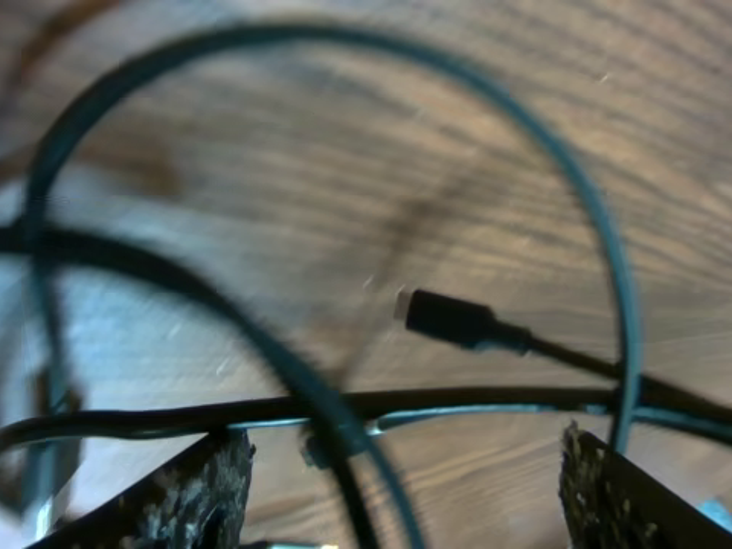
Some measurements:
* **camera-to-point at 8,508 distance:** 14 cm.
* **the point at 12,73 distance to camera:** 9 cm.
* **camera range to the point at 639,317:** 24 cm.
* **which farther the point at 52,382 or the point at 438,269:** The point at 438,269.
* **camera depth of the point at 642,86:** 15 cm.
